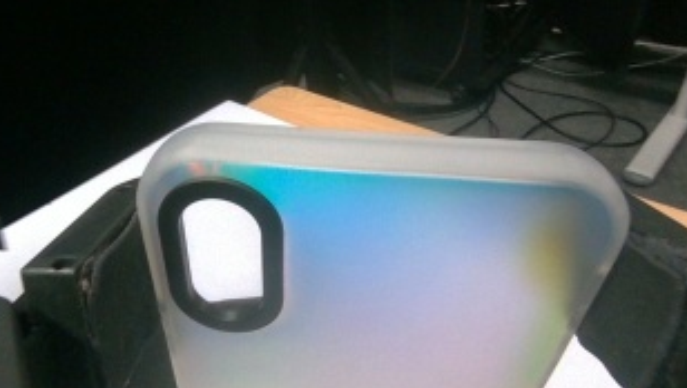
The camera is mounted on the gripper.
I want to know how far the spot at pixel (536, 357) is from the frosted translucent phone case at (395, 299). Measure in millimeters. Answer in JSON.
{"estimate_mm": 27}
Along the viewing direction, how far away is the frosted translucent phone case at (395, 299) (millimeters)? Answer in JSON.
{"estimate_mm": 76}
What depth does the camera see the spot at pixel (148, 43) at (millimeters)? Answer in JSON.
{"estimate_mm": 1144}
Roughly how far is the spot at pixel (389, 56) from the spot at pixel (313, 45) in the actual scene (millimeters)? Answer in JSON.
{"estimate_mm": 249}
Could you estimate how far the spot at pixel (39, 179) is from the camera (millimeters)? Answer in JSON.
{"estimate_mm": 1012}
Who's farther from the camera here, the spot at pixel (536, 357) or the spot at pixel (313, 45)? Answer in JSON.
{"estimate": "spot at pixel (313, 45)"}
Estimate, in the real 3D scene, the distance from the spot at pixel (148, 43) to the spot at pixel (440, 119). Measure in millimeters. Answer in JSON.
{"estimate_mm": 980}
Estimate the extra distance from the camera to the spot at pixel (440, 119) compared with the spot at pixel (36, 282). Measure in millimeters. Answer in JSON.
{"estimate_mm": 1623}
